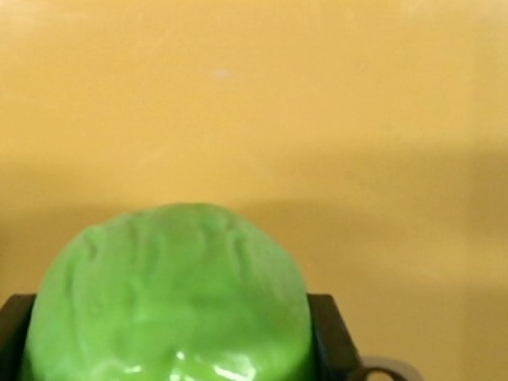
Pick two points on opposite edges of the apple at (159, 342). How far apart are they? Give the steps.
Actual span ≈ 6.5 cm
Edges: (26, 342), (323, 342)
Span in the image = 323 - 26 = 297 px
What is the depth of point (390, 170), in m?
0.21
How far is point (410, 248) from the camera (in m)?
0.21
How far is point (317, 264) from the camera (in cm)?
21.2
